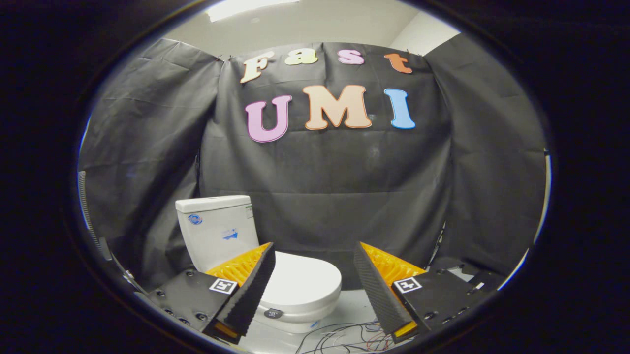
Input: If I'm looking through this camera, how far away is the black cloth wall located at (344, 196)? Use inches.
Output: 32.4 in.
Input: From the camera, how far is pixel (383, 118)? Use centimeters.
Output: 74.0 cm.
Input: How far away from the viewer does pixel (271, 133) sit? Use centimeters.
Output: 81.1 cm.
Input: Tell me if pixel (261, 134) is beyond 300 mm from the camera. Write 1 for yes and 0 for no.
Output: 1
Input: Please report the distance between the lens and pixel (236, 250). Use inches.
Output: 23.8 in.
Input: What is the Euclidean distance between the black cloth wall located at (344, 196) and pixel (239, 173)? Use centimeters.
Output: 61.6 cm.
